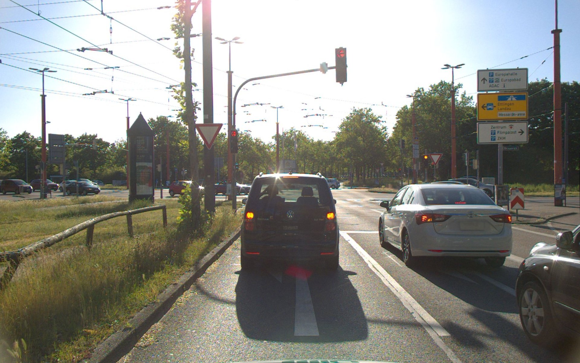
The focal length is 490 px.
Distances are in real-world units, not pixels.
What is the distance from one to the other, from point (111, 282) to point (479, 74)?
67.6 ft

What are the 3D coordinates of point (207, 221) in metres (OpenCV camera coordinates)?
(-2.26, 1.06, 12.71)

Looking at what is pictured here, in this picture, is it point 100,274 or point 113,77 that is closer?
point 100,274

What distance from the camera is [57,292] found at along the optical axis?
5.15 m

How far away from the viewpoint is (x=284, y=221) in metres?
8.00

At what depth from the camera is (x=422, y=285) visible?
23.8ft

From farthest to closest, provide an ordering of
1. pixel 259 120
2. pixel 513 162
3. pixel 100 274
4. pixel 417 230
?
pixel 513 162
pixel 259 120
pixel 417 230
pixel 100 274

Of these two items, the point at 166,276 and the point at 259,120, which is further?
the point at 259,120

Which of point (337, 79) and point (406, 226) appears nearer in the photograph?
point (406, 226)

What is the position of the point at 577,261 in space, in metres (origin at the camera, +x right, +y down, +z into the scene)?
(2.47, 0.69, 4.26)

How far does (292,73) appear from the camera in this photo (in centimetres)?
1754

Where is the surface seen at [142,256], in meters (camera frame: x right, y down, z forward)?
(-2.34, 1.14, 7.48)

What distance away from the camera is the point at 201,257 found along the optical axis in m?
8.80

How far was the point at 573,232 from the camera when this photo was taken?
4.13m

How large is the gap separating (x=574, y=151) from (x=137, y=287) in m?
71.4

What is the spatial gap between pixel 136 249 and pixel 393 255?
5.18m

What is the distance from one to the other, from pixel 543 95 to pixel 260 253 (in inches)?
2637

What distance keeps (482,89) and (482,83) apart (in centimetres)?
30

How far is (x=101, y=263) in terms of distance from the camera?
6948mm

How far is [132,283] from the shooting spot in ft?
18.4

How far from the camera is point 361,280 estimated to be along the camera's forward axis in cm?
746

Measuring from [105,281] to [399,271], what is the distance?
469cm

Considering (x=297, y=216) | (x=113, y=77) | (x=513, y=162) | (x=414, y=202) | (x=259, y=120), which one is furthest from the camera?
(x=513, y=162)
